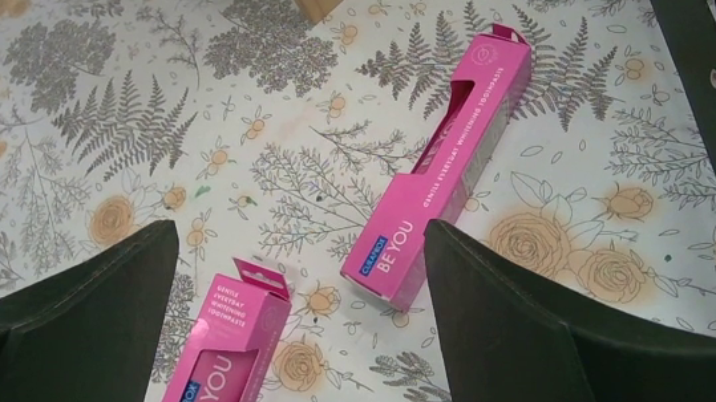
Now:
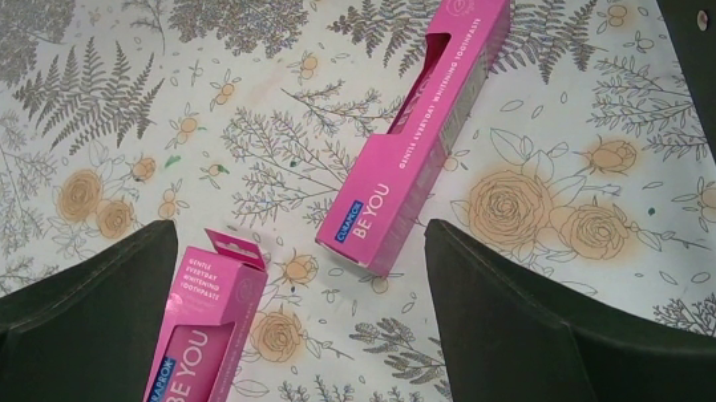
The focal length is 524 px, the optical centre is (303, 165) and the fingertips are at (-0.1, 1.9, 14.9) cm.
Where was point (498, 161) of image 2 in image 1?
[518, 203]
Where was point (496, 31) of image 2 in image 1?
[517, 79]
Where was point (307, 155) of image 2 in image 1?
[333, 191]
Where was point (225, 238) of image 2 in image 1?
[251, 267]
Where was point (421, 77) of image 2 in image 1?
[445, 121]
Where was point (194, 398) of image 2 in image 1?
out of view
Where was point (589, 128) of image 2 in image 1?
[606, 174]
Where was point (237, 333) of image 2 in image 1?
[260, 361]
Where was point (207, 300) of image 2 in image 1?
[234, 326]
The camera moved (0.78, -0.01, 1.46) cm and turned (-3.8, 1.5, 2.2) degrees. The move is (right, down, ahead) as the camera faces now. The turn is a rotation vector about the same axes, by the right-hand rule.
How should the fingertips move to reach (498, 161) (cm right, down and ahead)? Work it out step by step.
Same point in image 1: (518, 203)
Lens distortion: small
Corrected for the turn = (518, 203) rotated by (3.8, -1.5, -2.2) degrees = (502, 160)
Parallax in x = 502 − 498 = 4 px, too small to triangulate
Depth ≈ 27.6 cm
Right of the camera = (x − centre x) × depth ÷ focal length = (498 − 303) × 27.6 ÷ 524 = 10.3 cm
Down from the camera = (y − centre y) × depth ÷ focal length = (161 − 165) × 27.6 ÷ 524 = -0.2 cm
Offset = (right, down, depth) − fingertips = (10.3, -0.2, 27.6) − (-0.1, 1.9, 14.9) = (10.4, -2.1, 12.7) cm
Would the fingertips close on that exact spot? no
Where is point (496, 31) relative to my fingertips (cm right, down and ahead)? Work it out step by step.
Same point in image 1: (517, 79)
Lens distortion: small
Corrected for the turn = (517, 79) rotated by (3.8, -1.5, -2.2) degrees = (500, 36)
Parallax in y = 36 − 31 = 5 px, too small to triangulate
Depth ≈ 27.2 cm
Right of the camera = (x − centre x) × depth ÷ focal length = (496 − 303) × 27.2 ÷ 524 = 10.0 cm
Down from the camera = (y − centre y) × depth ÷ focal length = (31 − 165) × 27.2 ÷ 524 = -7.0 cm
Offset = (right, down, depth) − fingertips = (10.0, -7.0, 27.2) − (-0.1, 1.9, 14.9) = (10.1, -8.9, 12.3) cm
Would the fingertips close on that exact spot? no
